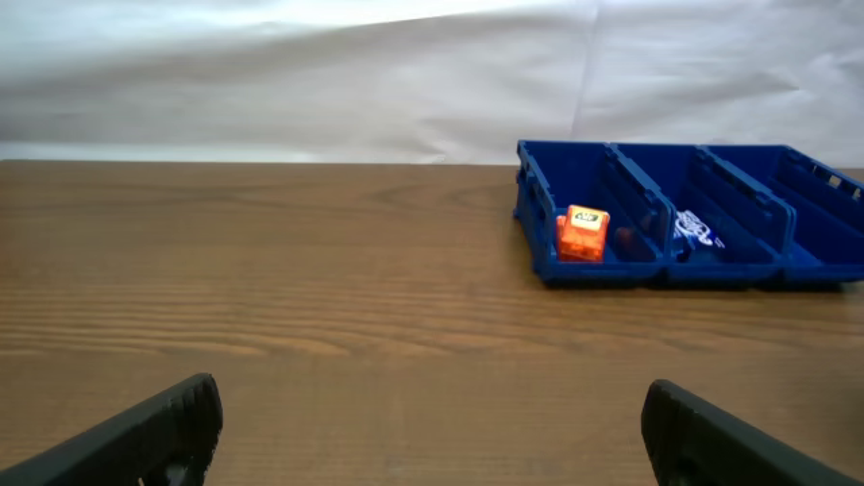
Q: Please report the distance between the fingertips and the orange candy at (583,227). A rough figure will do.
A: Measured from the fingertips, the orange candy at (583,227) is 33cm away.
